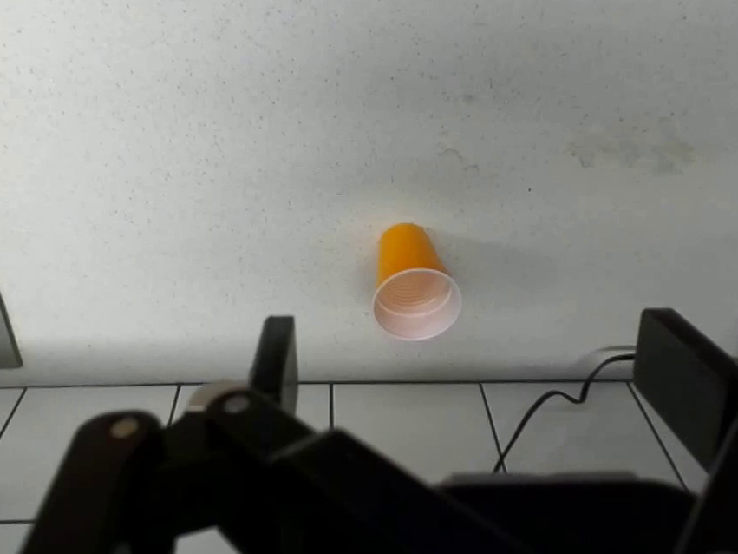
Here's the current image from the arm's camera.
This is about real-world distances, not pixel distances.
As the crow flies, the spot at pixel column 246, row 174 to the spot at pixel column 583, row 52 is 359 millimetres.
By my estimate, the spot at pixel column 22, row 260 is 715 millimetres from the camera.
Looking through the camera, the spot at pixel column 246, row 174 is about 671 millimetres away.
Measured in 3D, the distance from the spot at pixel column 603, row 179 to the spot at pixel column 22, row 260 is 660 millimetres.
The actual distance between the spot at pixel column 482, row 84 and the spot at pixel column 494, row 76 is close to 14 millimetres.
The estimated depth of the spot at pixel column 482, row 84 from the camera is 630 millimetres.
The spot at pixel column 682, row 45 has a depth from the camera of 621 millimetres.
